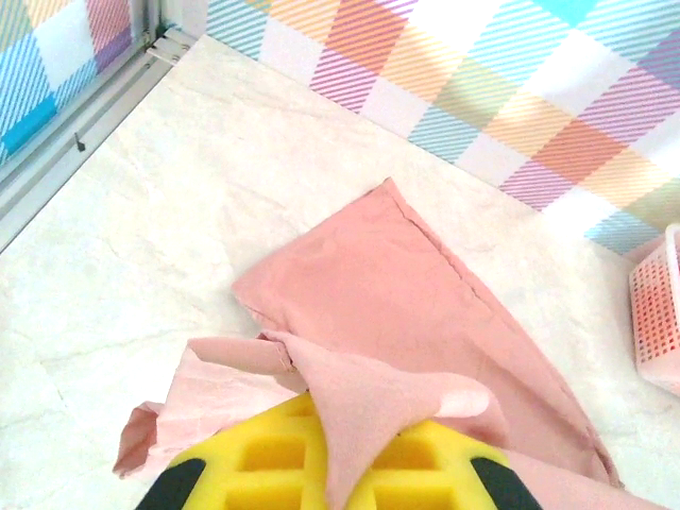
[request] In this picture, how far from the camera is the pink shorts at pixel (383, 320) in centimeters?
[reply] 51.3 centimetres.
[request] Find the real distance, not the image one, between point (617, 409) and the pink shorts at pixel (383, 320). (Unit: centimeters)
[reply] 36.7 centimetres.
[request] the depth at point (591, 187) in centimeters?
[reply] 64.2 centimetres.
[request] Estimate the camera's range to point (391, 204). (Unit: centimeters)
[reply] 60.0 centimetres.
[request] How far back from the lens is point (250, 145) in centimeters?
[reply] 56.3 centimetres.
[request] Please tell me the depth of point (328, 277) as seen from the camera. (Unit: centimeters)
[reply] 51.3 centimetres.
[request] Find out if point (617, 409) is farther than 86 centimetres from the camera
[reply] No.
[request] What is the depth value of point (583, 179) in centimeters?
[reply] 63.4 centimetres.
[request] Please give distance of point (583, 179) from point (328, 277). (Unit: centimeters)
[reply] 43.3 centimetres.
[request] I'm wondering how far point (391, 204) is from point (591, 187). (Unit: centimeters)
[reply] 32.1 centimetres.
